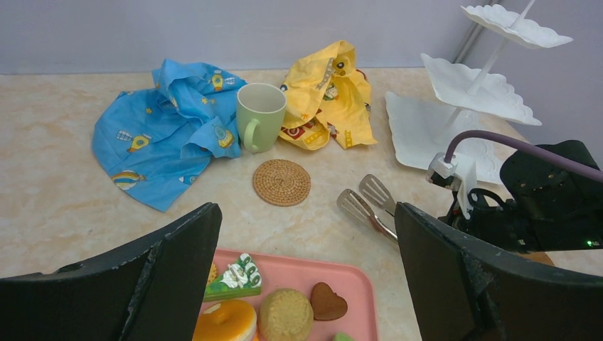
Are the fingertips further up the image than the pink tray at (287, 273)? Yes.
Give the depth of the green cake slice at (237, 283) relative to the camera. 0.360 m.
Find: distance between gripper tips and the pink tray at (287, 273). I'd put it at 0.295 m.
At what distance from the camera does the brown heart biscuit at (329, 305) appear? Roughly 0.391 m from the viewpoint.
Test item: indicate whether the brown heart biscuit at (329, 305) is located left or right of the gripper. Right.
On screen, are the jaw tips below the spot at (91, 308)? No.
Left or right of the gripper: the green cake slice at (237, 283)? Hmm, left.
